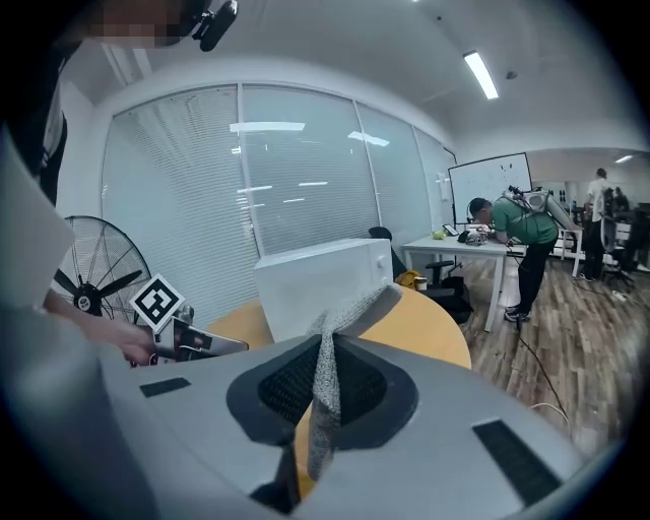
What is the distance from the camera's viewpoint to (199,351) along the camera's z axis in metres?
0.176

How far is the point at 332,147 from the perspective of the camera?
112.2 cm

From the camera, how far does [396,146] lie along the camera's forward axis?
4.847 ft

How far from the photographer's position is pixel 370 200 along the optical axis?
134.0cm

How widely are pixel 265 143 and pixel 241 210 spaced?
0.518 metres

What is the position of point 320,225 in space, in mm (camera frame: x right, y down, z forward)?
(-35, -256, 1140)

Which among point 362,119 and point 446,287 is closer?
point 446,287

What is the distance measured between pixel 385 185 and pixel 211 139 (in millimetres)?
1530

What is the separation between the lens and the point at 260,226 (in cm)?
94.9

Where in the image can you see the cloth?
(327, 376)

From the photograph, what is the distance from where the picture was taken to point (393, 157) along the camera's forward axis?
1.455 meters

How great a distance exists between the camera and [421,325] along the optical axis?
16.05 inches

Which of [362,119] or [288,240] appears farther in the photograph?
[362,119]

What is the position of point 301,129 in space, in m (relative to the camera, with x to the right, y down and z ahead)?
(-0.187, -1.025, 0.988)

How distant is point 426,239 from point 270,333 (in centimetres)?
190.4

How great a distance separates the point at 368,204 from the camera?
1332 millimetres

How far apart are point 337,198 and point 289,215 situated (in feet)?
1.388

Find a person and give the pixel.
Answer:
(518, 234)

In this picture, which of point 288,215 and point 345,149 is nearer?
point 288,215
